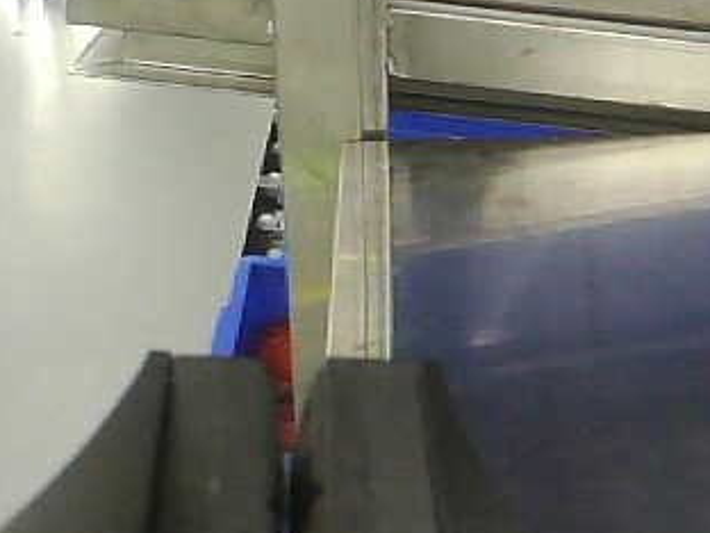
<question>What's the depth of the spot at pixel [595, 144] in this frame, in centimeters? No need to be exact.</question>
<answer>61cm</answer>
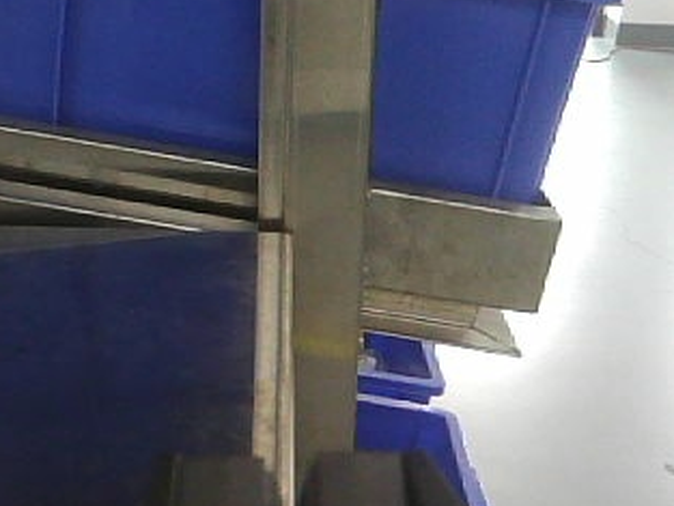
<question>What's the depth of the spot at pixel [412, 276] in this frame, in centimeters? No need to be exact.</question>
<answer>70cm</answer>
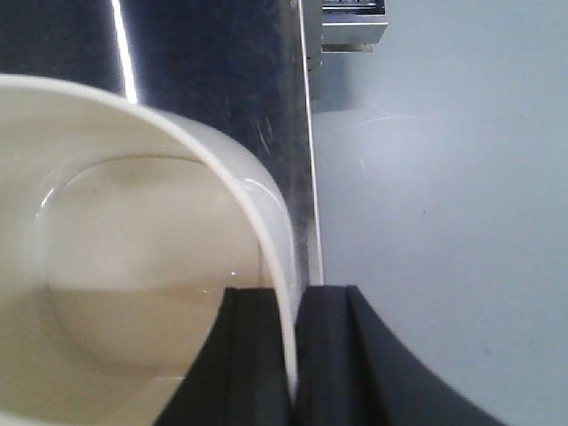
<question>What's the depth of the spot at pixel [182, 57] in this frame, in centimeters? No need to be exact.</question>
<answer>33cm</answer>
